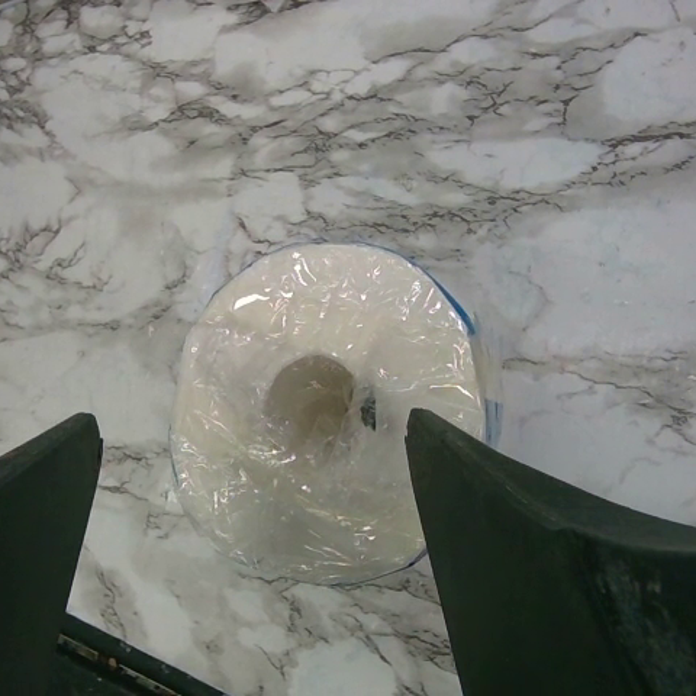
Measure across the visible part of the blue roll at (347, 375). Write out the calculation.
Physical size ≈ 11.1 cm
Edges: (235, 561), (414, 266)
Size in the image = √((414 − 235)² + (561 − 266)²) = 345 px
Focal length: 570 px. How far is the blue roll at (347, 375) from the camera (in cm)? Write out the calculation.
Depth = focal length × physical size / size in the image = 570 × 11.1 / 345 = 18.3 cm
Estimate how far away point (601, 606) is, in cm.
6.1
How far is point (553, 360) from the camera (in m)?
0.252
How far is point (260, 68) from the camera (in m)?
0.325
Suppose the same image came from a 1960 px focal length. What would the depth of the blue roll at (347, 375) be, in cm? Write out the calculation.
Depth = focal length × physical size / size in the image = 1960 × 11.1 / 345 = 63.1 cm
